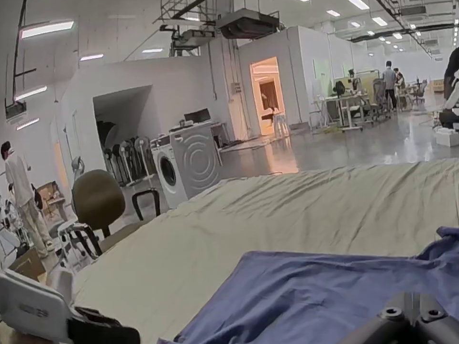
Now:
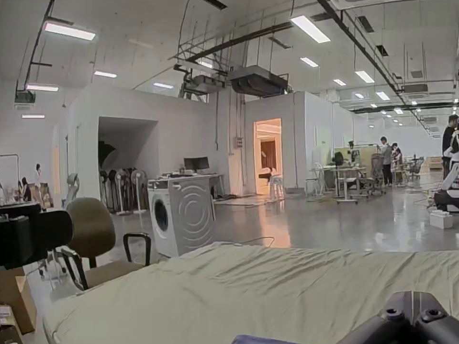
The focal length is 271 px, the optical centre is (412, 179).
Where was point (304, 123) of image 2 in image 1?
[301, 58]
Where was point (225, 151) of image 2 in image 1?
[224, 99]
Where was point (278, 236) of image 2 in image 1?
[286, 170]
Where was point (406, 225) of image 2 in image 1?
[413, 146]
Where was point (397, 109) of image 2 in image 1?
[396, 34]
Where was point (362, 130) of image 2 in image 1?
[361, 59]
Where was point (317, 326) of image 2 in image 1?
[321, 236]
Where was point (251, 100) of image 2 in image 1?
[244, 44]
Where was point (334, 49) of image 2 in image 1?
out of view
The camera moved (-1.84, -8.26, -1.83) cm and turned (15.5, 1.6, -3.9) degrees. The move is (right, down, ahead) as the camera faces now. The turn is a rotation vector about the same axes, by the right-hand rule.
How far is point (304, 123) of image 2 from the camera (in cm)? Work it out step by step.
In image 1: (301, 58)
Lens distortion: too large to triangulate
Depth by eye ≈ 702.5 cm
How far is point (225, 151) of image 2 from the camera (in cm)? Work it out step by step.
In image 1: (224, 99)
Lens distortion: too large to triangulate
Depth by eye ≈ 647.1 cm
